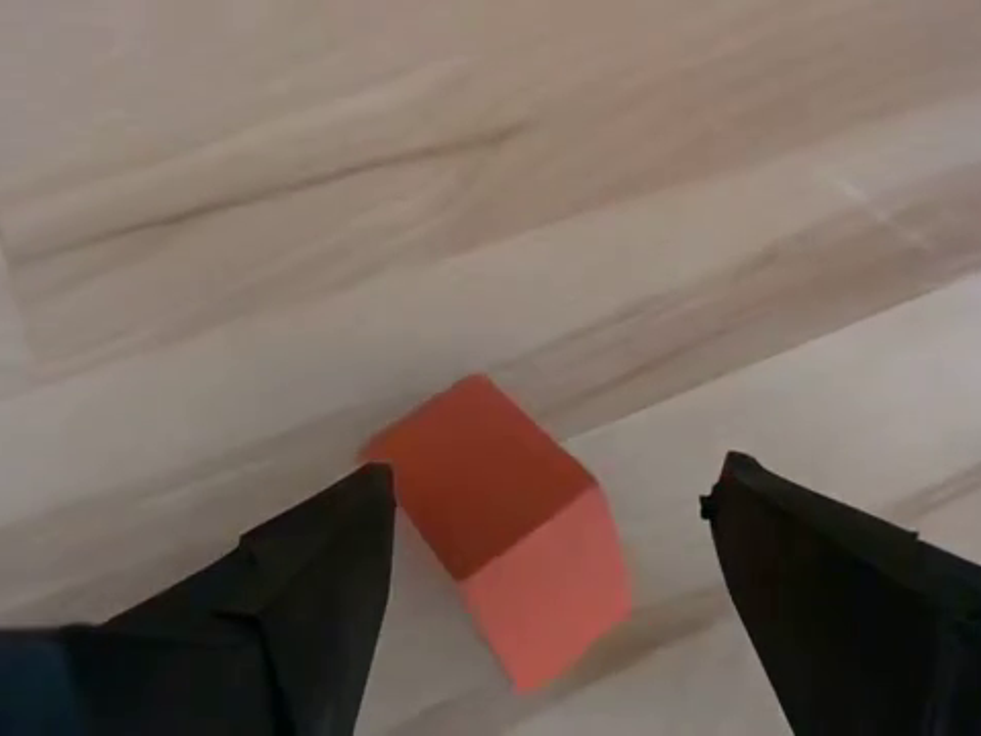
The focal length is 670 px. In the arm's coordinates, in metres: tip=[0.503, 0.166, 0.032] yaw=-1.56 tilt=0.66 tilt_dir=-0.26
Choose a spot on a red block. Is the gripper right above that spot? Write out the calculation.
Red block: at (499, 499)
Spot straight below the gripper: (552, 485)
Error right in the image ~ -0.008 m
Error up in the image ~ -0.002 m
Image right, in the arm's axes = (cos(yaw), sin(yaw)) = (cos(-1.56), sin(-1.56)) = (0.011, -1.000)
Image up, in the arm's axes = (-sin(yaw), cos(yaw)) = (1.000, 0.011)
Move = error right * image right + error up * image up = -0.008 * (0.011, -1.000) + (-0.002) * (1.000, 0.011) = (-0.002, 0.008) m
Target = tip + move = (0.503, 0.166) + (-0.002, 0.008) = (0.501, 0.174) m
Distance to move = sqrt((-0.002)**2 + 0.008**2) = 0.008 m
Lined up (within 0.02 m)? 0.008 < 0.02, so yes
